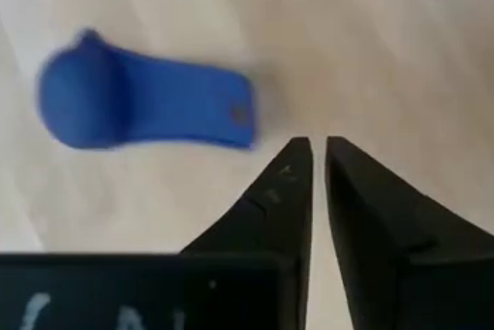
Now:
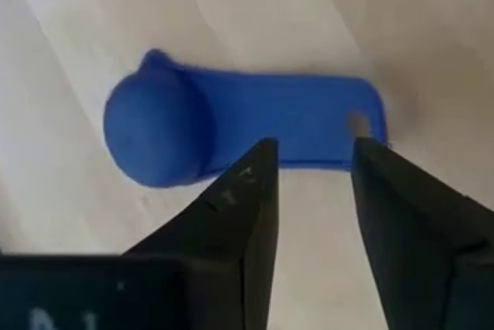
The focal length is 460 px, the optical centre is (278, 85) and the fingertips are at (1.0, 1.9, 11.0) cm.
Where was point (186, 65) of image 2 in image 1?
[112, 46]
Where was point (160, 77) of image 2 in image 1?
[93, 55]
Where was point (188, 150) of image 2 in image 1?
[110, 121]
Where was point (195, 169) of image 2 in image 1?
[112, 136]
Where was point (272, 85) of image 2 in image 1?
[176, 71]
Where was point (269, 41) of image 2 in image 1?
[179, 34]
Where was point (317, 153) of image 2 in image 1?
[212, 132]
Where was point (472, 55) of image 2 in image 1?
[324, 64]
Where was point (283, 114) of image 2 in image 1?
[188, 97]
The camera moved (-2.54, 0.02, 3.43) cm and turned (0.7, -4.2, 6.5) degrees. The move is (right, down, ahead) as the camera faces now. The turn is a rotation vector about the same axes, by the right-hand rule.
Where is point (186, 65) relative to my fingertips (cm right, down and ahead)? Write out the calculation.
In image 1: (112, 46)
Lens distortion: small
Corrected for the turn = (112, 46) rotated by (-0.7, 4.2, -6.5) degrees = (146, 69)
Disparity in x = 146 - 186 = -40 px
Pixels from centre = 146 - 278 = -132 px
Depth = (focal length * move right - pixels from centre * move ahead) / disparity = (460 * (-2.54) - (-132) * 3.43) / (-40) = (-1168.4 - (-452.76)) / (-40) = -715.64 / (-40) = 17.9 cm
Right of the camera = (x - centre x) * depth / focal length = (186 - 278) * 17.9 / 460 = -3.6 cm
Down from the camera = (y - centre y) * depth / focal length = (65 - 85) * 17.9 / 460 = -0.8 cm
Offset = (right, down, depth) - fingertips = (-3.6, -0.8, 17.9) - (1.0, 1.9, 11.0) = (-4.6, -2.7, 6.9) cm
Would closing now pinch that exact spot? no
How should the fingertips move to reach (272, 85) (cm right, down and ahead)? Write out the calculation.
In image 1: (176, 71)
Lens distortion: small
Corrected for the turn = (176, 71) rotated by (-0.7, 4.2, -6.5) degrees = (210, 86)
Disparity in x = 210 - 272 = -62 px
Pixels from centre = 210 - 278 = -68 px
Depth = (focal length * move right - pixels from centre * move ahead) / disparity = (460 * (-2.54) - (-68) * 3.43) / (-62) = (-1168.4 - (-233.24)) / (-62) = -935.16 / (-62) = 15.1 cm
Right of the camera = (x - centre x) * depth / focal length = (272 - 278) * 15.1 / 460 = -0.2 cm
Down from the camera = (y - centre y) * depth / focal length = (85 - 85) * 15.1 / 460 = 0.0 cm
Offset = (right, down, depth) - fingertips = (-0.2, 0.0, 15.1) - (1.0, 1.9, 11.0) = (-1.2, -1.9, 4.1) cm
Would closing now pinch that exact spot? no
